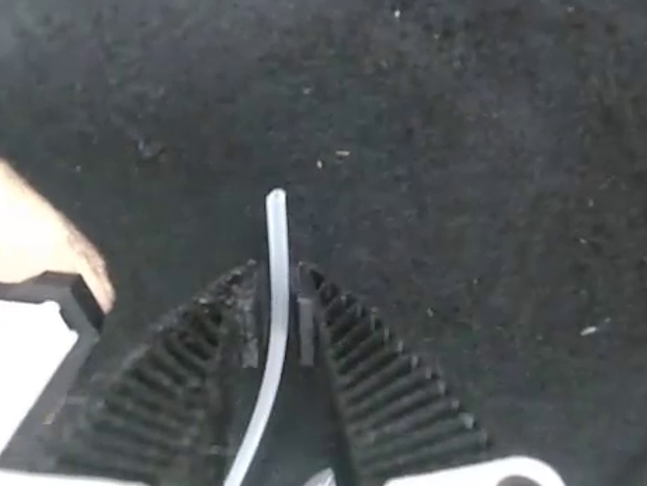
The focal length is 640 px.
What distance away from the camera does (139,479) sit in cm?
8.3

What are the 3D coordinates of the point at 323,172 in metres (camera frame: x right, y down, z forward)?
(0.000, -0.014, 0.127)

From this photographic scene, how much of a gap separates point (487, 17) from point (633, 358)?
79 millimetres

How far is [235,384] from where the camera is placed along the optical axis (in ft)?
0.375

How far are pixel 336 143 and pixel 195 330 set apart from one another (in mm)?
45

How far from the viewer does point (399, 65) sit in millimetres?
119

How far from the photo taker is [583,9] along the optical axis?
0.114 metres

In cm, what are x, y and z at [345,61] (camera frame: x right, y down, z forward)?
(0.4, -3.4, 11.9)

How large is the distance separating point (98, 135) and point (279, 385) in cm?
6.6

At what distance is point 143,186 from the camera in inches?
5.07

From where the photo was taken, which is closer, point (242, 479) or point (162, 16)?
point (162, 16)

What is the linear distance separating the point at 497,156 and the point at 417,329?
0.041 m

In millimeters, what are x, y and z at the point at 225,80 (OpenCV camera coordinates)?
(-19, -31, 121)

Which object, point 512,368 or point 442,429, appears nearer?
point 442,429

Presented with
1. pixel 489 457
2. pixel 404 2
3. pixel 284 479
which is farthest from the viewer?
pixel 284 479

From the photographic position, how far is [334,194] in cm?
12.8

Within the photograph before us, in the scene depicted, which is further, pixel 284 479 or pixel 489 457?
pixel 284 479

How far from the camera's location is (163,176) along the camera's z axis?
0.420 feet

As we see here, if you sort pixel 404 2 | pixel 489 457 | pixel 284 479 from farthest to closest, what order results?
pixel 284 479
pixel 404 2
pixel 489 457

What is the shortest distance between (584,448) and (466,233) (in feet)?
0.193

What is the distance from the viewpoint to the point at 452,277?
134 mm

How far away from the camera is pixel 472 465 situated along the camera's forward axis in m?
0.086

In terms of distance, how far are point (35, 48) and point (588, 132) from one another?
0.107m
